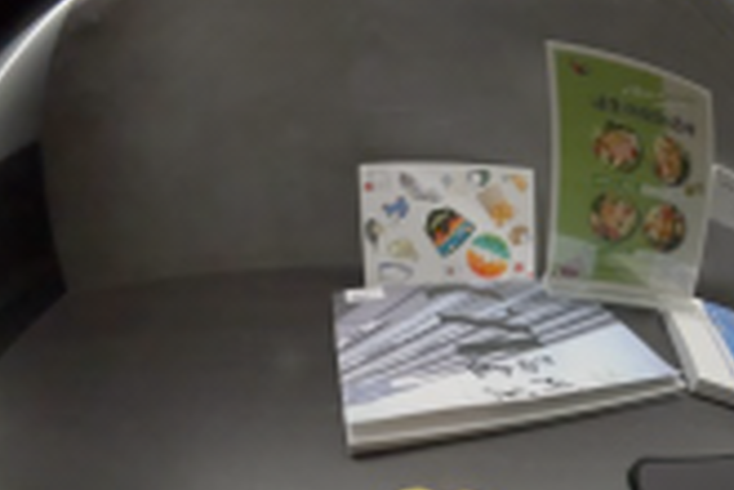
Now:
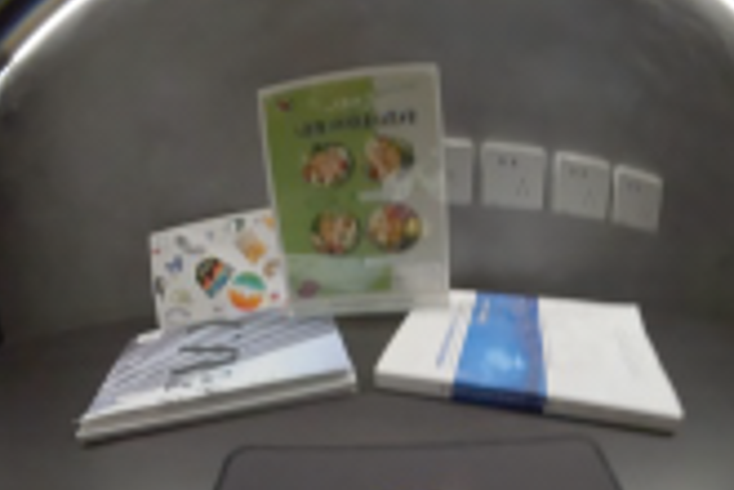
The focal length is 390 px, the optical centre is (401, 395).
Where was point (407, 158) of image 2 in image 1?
[685, 165]
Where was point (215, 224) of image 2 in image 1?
[454, 171]
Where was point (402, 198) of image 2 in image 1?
[677, 201]
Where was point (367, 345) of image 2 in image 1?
[645, 341]
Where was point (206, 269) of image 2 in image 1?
[440, 221]
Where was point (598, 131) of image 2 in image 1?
out of view
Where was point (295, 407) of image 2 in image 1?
[640, 409]
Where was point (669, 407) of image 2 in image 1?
out of view
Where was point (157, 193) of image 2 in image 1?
[362, 118]
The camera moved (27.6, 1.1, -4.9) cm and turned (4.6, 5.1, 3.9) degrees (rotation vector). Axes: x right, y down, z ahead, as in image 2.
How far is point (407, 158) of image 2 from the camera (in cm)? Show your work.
Match in image 1: (685, 165)
Lens distortion: too large to triangulate
Depth by eye ~ 38.7 cm
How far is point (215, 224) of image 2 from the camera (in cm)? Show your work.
Match in image 1: (454, 171)
Lens distortion: too large to triangulate
Depth by eye ~ 47.5 cm
